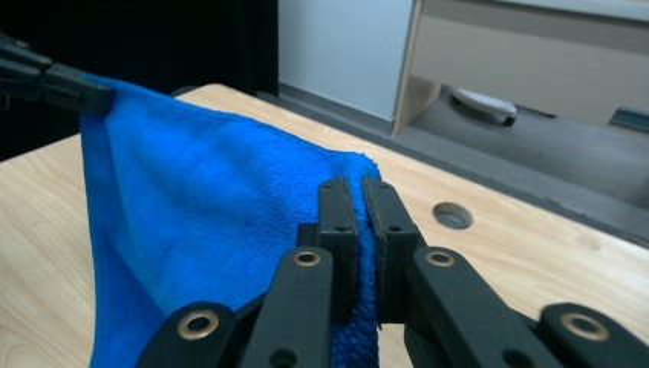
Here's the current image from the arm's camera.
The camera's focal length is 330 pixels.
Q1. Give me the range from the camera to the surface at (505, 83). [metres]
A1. 1.31

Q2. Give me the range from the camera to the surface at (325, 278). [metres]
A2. 0.06

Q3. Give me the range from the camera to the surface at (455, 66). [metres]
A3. 1.39

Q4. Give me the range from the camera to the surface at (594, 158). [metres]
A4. 1.56

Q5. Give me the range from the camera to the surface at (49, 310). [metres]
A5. 0.30

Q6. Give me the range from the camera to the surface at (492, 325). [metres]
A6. 0.05

